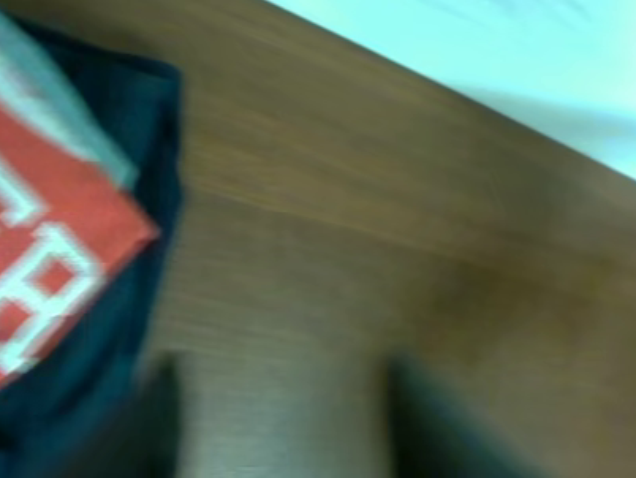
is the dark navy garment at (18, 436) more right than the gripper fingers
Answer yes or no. No
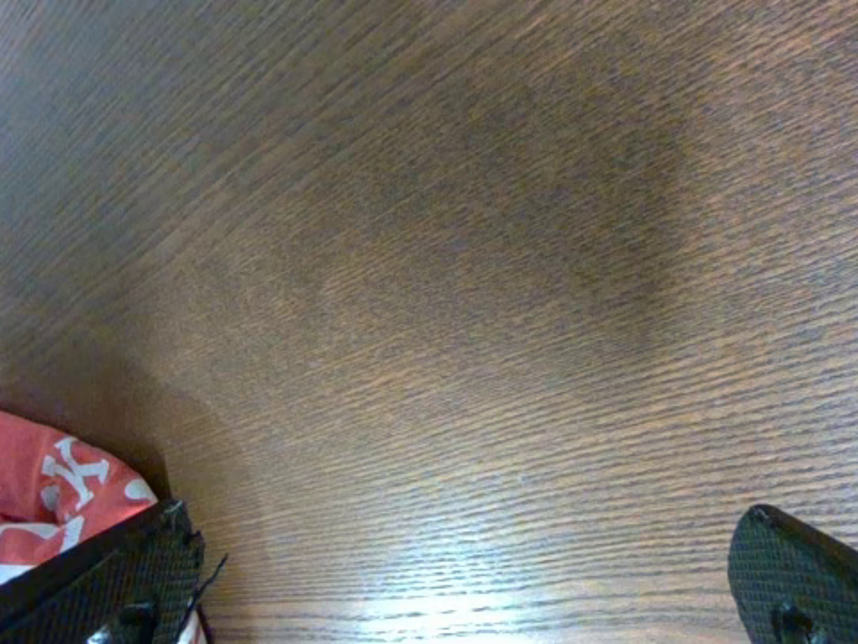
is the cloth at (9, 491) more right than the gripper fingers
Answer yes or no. No
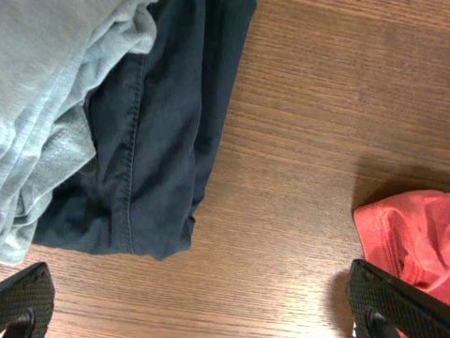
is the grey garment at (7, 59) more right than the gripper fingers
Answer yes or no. No
